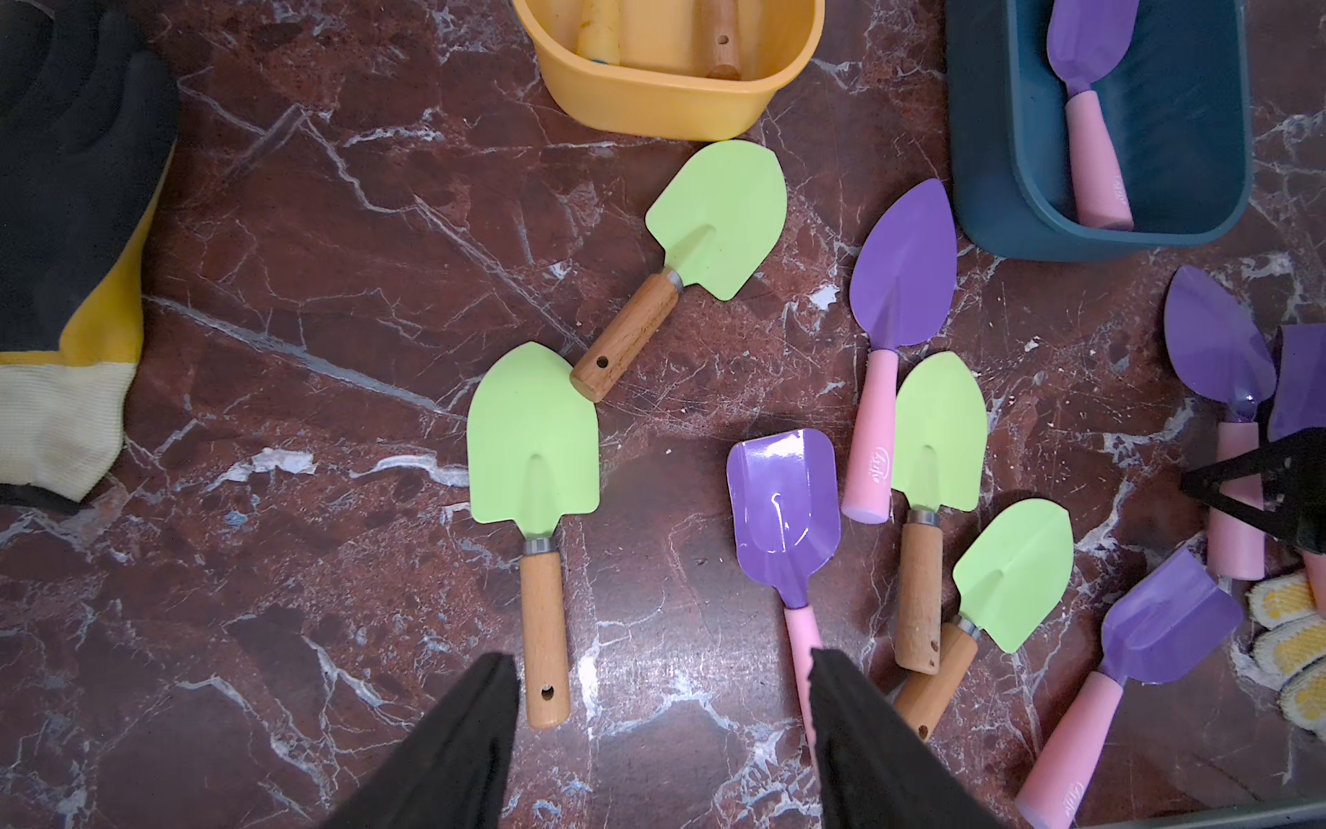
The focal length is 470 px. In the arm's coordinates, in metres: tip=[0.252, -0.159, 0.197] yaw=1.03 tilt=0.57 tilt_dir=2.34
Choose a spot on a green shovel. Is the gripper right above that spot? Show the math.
Green shovel: at (532, 427)
Going straight down, the gripper lands at: (608, 528)
Gap right in the picture: about -0.046 m
Gap up in the picture: about 0.057 m
Picture right, in the arm's axes = (cos(yaw), sin(yaw)) = (cos(1.03), sin(1.03)) = (0.515, 0.857)
Picture up, in the arm's axes = (-sin(yaw), cos(yaw)) = (-0.857, 0.515)
Move = gap right * picture right + gap up * picture up = -0.046 * (0.515, 0.857) + 0.057 * (-0.857, 0.515) = (-0.073, -0.010) m
New position = tip + move = (0.252, -0.159) + (-0.073, -0.010) = (0.179, -0.169) m
Length of the move = sqrt((-0.073)^2 + (-0.010)^2) = 0.074 m
Lined up (within 0.02 m)? 0.074 >= 0.02, so no
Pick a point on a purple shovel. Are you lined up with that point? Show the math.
Purple shovel: at (1176, 614)
Going straight down, the gripper lands at: (608, 528)
Gap right in the picture: about 0.397 m
Gap up in the picture: about -0.063 m
Picture right, in the arm's axes = (cos(yaw), sin(yaw)) = (cos(1.03), sin(1.03)) = (0.515, 0.857)
Picture up, in the arm's axes = (-sin(yaw), cos(yaw)) = (-0.857, 0.515)
Move = gap right * picture right + gap up * picture up = 0.397 * (0.515, 0.857) + (-0.063) * (-0.857, 0.515) = (0.258, 0.308) m
New position = tip + move = (0.252, -0.159) + (0.258, 0.308) = (0.510, 0.149) m
Length of the move = sqrt(0.258^2 + 0.308^2) = 0.402 m
Lined up (within 0.02 m)? 0.402 >= 0.02, so no
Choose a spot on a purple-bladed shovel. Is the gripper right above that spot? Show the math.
Purple-bladed shovel: at (905, 278)
Going straight down, the gripper lands at: (608, 528)
Gap right in the picture: about 0.197 m
Gap up in the picture: about 0.152 m
Picture right, in the arm's axes = (cos(yaw), sin(yaw)) = (cos(1.03), sin(1.03)) = (0.515, 0.857)
Picture up, in the arm's axes = (-sin(yaw), cos(yaw)) = (-0.857, 0.515)
Move = gap right * picture right + gap up * picture up = 0.197 * (0.515, 0.857) + 0.152 * (-0.857, 0.515) = (-0.029, 0.247) m
New position = tip + move = (0.252, -0.159) + (-0.029, 0.247) = (0.223, 0.088) m
Length of the move = sqrt((-0.029)^2 + 0.247^2) = 0.249 m
Lined up (within 0.02 m)? 0.249 >= 0.02, so no
